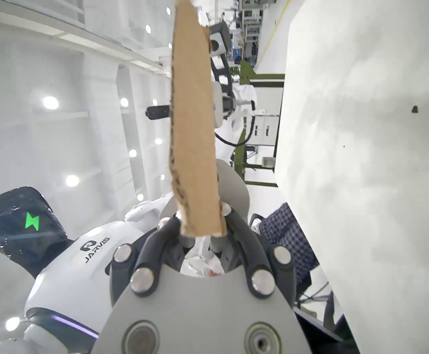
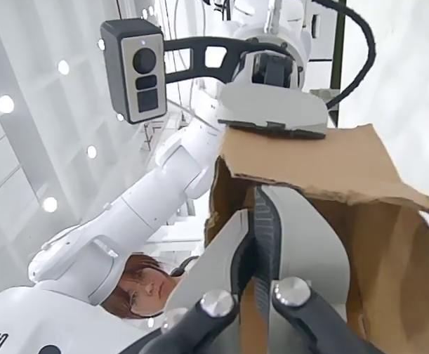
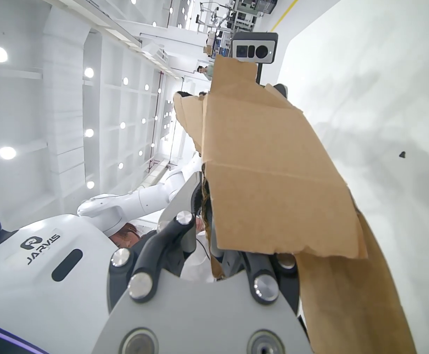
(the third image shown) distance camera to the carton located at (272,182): 7.2 cm
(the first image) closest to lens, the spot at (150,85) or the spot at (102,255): the spot at (102,255)
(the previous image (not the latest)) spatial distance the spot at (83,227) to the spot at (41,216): 493.9 cm
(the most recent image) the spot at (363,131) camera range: 23.0 cm
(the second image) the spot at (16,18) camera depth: 461.1 cm
